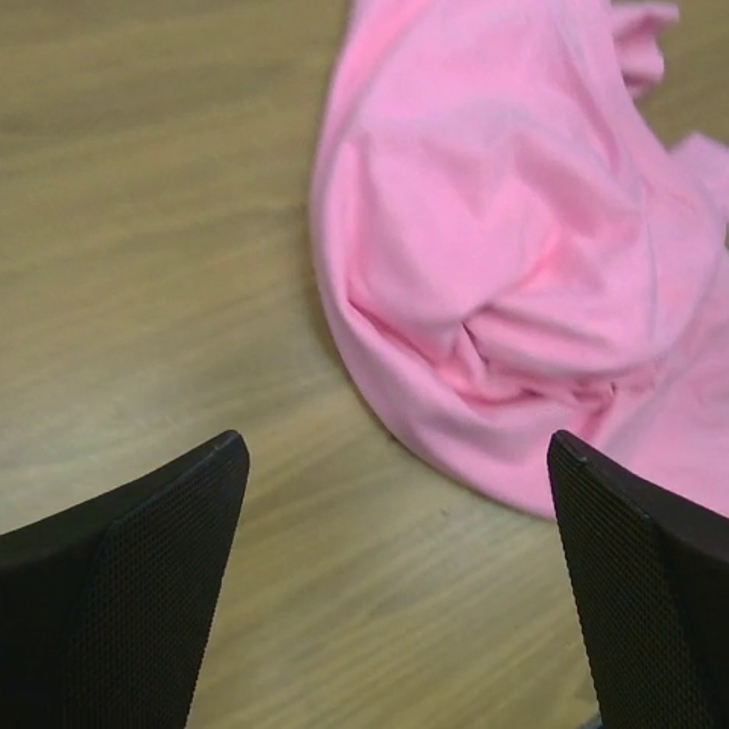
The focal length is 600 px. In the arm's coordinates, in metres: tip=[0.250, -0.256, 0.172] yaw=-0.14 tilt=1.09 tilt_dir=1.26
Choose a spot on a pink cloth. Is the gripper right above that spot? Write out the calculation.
Pink cloth: at (527, 277)
Spot straight below the gripper: (309, 467)
Error right in the picture ≈ 0.101 m
Error up in the picture ≈ 0.094 m
Picture right, in the arm's axes = (cos(yaw), sin(yaw)) = (cos(-0.14), sin(-0.14)) = (0.990, -0.140)
Picture up, in the arm's axes = (-sin(yaw), cos(yaw)) = (0.140, 0.990)
Move = error right × picture right + error up × picture up = 0.101 × (0.990, -0.140) + 0.094 × (0.140, 0.990) = (0.113, 0.079) m
Goal = tip + move = (0.250, -0.256) + (0.113, 0.079) = (0.363, -0.177) m
Length of the move = √(0.113² + 0.079²) = 0.138 m
Lined up (within 0.02 m)? 0.138 ≥ 0.02, so no
